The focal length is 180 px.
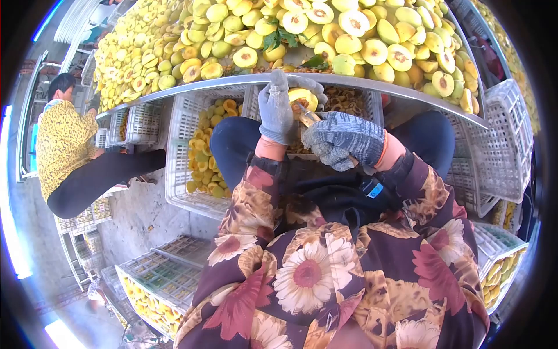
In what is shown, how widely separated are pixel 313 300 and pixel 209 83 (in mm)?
482

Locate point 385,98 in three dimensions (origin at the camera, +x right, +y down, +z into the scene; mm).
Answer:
(416, -285, 520)

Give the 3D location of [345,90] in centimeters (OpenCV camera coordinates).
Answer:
(29.5, -34.9, 62.6)

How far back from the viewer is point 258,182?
11.64 inches

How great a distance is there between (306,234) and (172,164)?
664mm

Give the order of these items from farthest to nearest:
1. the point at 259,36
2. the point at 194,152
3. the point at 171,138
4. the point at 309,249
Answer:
the point at 194,152
the point at 171,138
the point at 259,36
the point at 309,249

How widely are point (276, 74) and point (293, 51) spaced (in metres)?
0.263

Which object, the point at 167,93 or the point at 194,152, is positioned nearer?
the point at 167,93

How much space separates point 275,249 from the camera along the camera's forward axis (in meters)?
0.252

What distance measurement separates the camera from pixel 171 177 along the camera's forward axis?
68.8 centimetres

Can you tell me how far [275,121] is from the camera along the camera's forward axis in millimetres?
258

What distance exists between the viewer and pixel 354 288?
0.144 meters

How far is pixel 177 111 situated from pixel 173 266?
0.696 m

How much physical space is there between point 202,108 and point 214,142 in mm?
514

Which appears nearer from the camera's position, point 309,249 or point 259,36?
point 309,249

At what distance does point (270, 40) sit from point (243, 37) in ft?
0.287

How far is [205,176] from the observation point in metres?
0.790

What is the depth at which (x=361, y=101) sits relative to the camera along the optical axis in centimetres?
58.0

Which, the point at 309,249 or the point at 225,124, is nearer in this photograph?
the point at 309,249

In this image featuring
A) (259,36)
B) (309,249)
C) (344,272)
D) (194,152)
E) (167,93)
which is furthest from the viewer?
(194,152)

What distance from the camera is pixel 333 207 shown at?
309 millimetres

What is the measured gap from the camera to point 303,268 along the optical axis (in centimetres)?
18.4

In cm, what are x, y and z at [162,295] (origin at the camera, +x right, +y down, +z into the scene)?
(-38.3, 41.8, 42.9)
